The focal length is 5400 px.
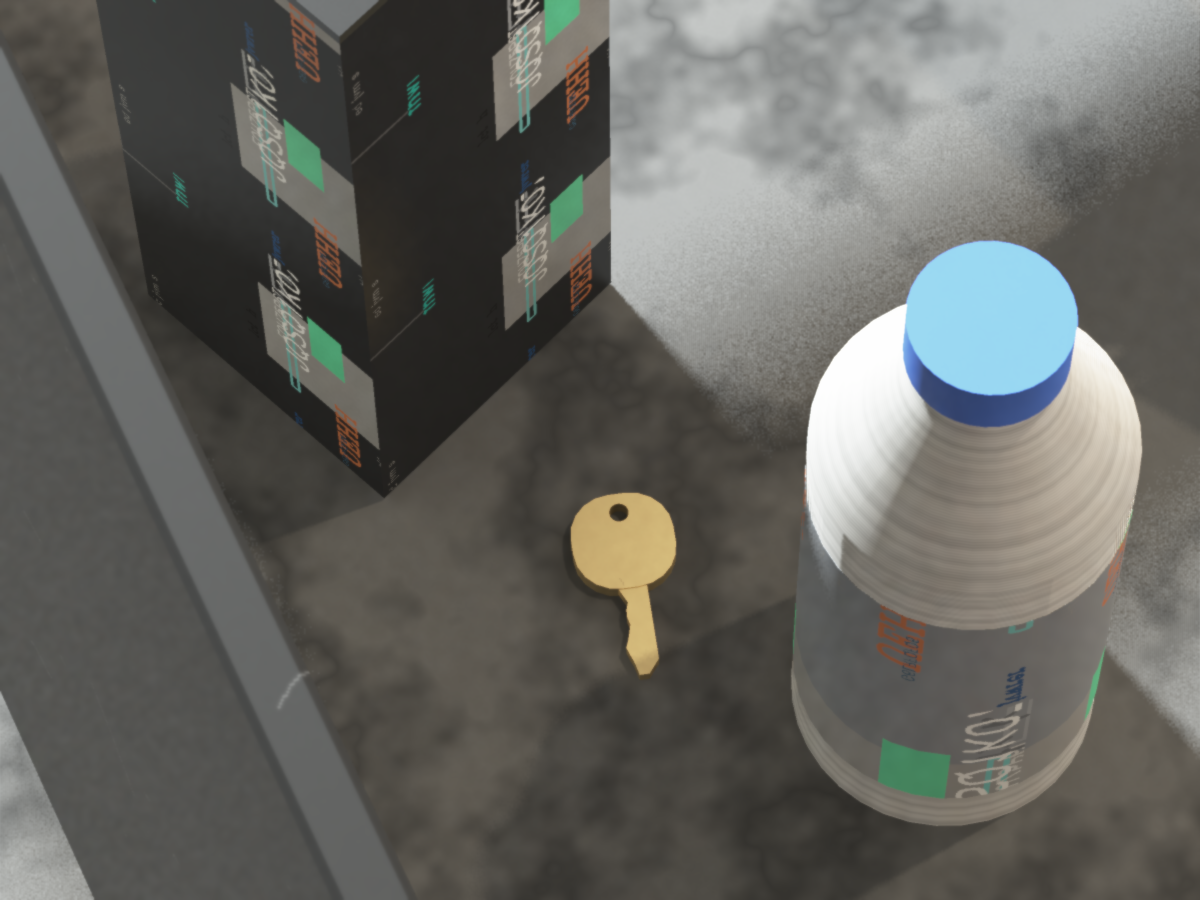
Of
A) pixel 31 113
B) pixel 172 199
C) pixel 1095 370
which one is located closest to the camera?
pixel 31 113

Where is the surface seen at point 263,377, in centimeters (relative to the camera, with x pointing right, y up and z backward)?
(-6.9, 1.5, -110.8)

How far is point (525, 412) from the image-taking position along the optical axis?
3.659 ft

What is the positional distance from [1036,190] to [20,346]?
0.521 m

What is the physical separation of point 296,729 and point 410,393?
1.688ft

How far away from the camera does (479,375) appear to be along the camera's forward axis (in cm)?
110.2

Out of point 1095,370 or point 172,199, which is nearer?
point 1095,370

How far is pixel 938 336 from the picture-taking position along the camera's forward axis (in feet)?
3.079

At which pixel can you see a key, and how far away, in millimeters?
(627, 562), 1096 millimeters

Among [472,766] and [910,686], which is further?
[472,766]

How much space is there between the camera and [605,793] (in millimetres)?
1079

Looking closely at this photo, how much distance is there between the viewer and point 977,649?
99.5 cm

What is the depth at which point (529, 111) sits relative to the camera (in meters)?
1.027

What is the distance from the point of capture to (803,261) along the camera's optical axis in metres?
1.130

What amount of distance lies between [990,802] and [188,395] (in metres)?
0.188

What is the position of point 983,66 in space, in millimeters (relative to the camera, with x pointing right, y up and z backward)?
(82, 82, -1150)

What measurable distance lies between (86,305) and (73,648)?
173mm

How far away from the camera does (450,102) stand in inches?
39.11
